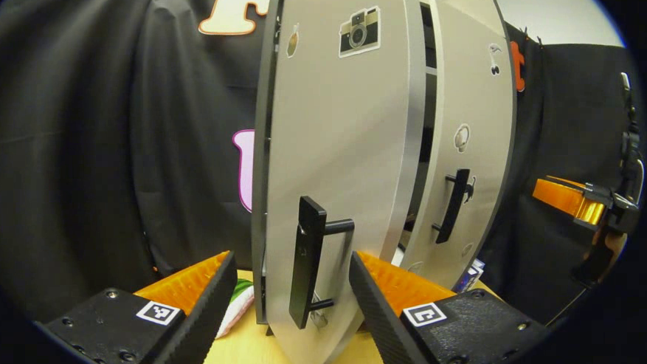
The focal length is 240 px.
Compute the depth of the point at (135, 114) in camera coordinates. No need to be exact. Its depth is about 19 inches.
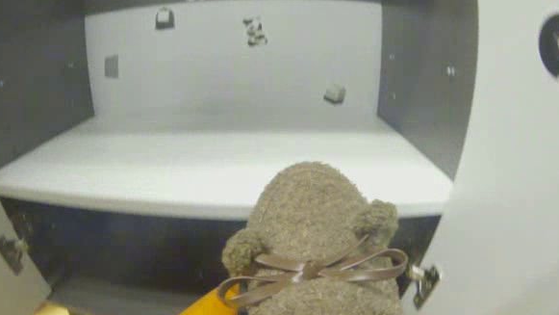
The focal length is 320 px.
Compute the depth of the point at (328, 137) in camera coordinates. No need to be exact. Its depth is about 15 inches.
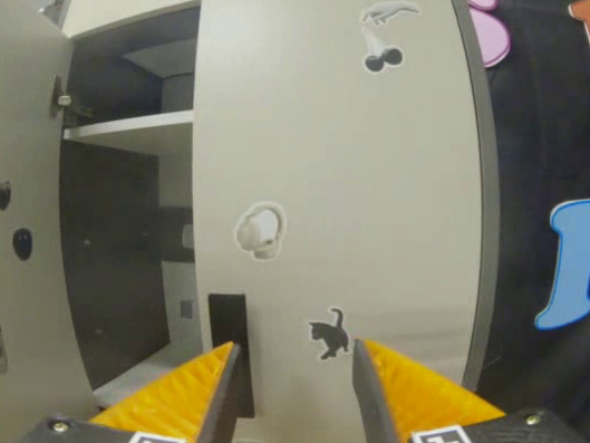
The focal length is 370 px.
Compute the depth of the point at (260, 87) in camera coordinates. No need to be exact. Its depth is about 12 inches.
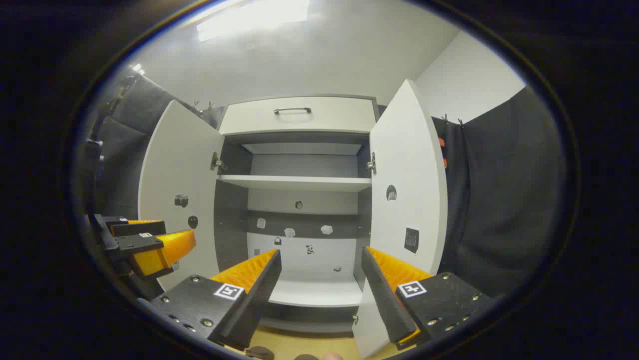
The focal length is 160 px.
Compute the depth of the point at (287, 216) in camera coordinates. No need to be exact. Its depth is about 26 inches.
